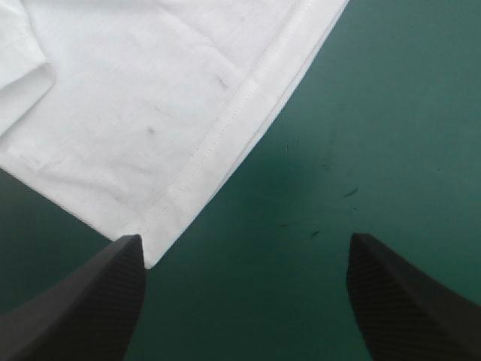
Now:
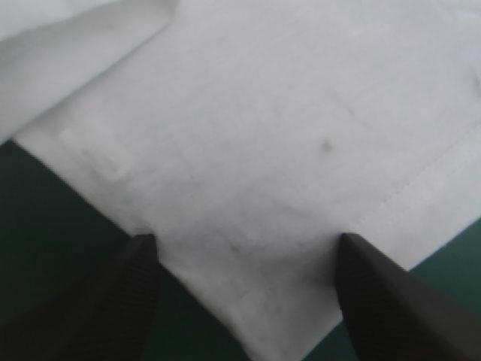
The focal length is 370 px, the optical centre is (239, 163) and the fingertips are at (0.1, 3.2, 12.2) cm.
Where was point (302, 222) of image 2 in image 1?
[150, 176]
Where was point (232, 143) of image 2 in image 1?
[100, 139]
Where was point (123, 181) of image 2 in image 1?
[44, 169]
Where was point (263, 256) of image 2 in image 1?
[134, 200]
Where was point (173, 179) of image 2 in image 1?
[72, 164]
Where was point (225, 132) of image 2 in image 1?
[95, 134]
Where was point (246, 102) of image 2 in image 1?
[102, 116]
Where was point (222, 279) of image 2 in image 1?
[113, 217]
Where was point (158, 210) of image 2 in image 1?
[67, 182]
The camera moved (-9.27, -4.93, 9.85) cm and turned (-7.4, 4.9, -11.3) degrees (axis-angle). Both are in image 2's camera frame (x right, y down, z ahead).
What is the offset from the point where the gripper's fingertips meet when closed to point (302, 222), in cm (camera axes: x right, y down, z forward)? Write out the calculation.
In image 1: (150, 176)
Lens distortion: small
With the camera's turn undone = (150, 176) rotated by (7.4, -4.9, 11.3) degrees = (119, 107)
Disparity in x = 119 - 302 = -183 px
Pixels from centre = 119 - 239 = -120 px
Depth = (focal length * move right - pixels from centre * move ahead) / disparity = (370 * (-9.27) - (-120) * 9.85) / (-183) = (-3429.9 - (-1182)) / (-183) = -2247.9 / (-183) = 12.3 cm
Right of the camera = (x - centre x) * depth / focal length = (302 - 239) * 12.3 / 370 = 2.1 cm
Down from the camera = (y - centre y) * depth / focal length = (222 - 163) * 12.3 / 370 = 2.0 cm
From the fingertips = (right, down, depth) - fingertips = (2.1, 2.0, 12.3) - (0.1, 3.2, 12.2) = (2.0, -1.2, 0.1) cm
Between the fingers? maybe
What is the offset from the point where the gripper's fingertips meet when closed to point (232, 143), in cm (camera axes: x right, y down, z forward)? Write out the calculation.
In image 1: (100, 139)
Lens distortion: small
With the camera's turn undone = (100, 139) rotated by (7.4, -4.9, 11.3) degrees = (72, 57)
Disparity in x = 72 - 232 = -160 px
Pixels from centre = 72 - 239 = -167 px
Depth = (focal length * move right - pixels from centre * move ahead) / disparity = (370 * (-9.27) - (-167) * 9.85) / (-160) = (-3429.9 - (-1644.95)) / (-160) = -1784.95 / (-160) = 11.2 cm
Right of the camera = (x - centre x) * depth / focal length = (232 - 239) * 11.2 / 370 = -0.2 cm
Down from the camera = (y - centre y) * depth / focal length = (143 - 163) * 11.2 / 370 = -0.6 cm
From the fingertips = (right, down, depth) - fingertips = (-0.2, -0.6, 11.2) - (0.1, 3.2, 12.2) = (-0.3, -3.8, -1.0) cm
Between the fingers? no
